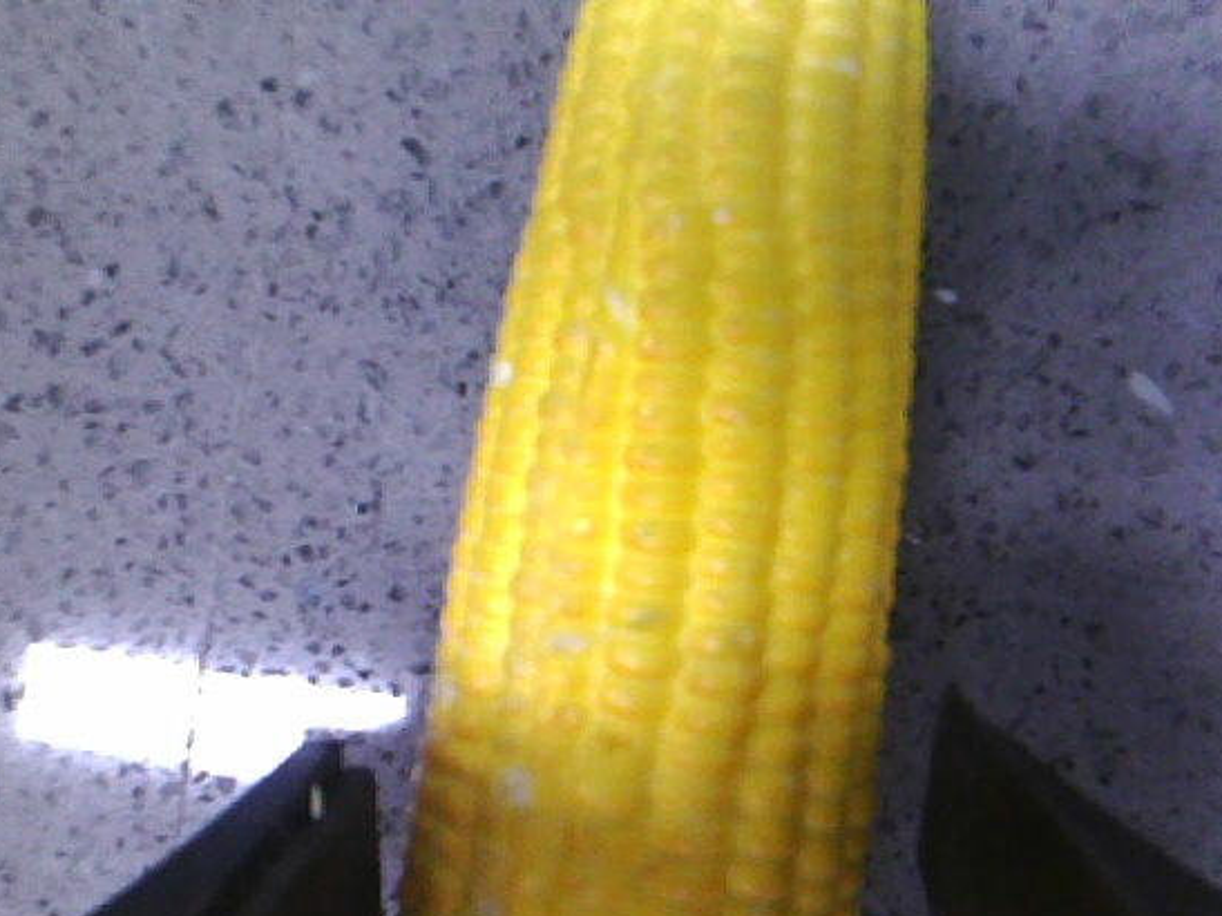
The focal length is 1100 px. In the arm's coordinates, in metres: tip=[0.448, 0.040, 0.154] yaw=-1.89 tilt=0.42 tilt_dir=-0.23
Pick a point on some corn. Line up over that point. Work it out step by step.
Corn: at (646, 809)
Spot straight below the gripper: (651, 812)
Offset right in the picture ≈ -0.001 m
Offset up in the picture ≈ 0.003 m
Picture right, in the arm's axes = (cos(yaw), sin(yaw)) = (cos(-1.89), sin(-1.89)) = (-0.314, -0.949)
Picture up, in the arm's axes = (-sin(yaw), cos(yaw)) = (0.949, -0.314)
Move = offset right × picture right + offset up × picture up = -0.001 × (-0.314, -0.949) + 0.003 × (0.949, -0.314) = (0.003, 0.000) m
Goal = tip + move = (0.448, 0.040) + (0.003, 0.000) = (0.451, 0.040) m
Distance to move = √(0.003² + 0.000²) = 0.003 m
Lined up already (within 0.02 m)? 0.003 < 0.02, so yes
